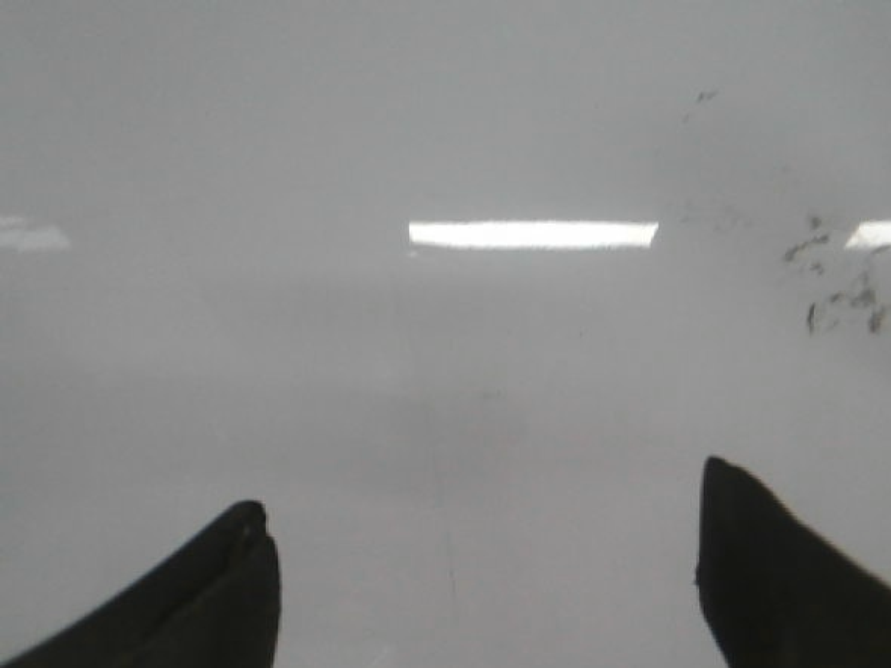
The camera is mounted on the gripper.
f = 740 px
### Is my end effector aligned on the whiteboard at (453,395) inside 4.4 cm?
No

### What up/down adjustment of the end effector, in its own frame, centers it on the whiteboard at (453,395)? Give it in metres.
down by 0.083

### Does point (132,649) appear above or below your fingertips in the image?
Below

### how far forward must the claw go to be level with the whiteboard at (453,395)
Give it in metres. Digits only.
0.241

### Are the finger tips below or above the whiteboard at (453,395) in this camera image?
Below

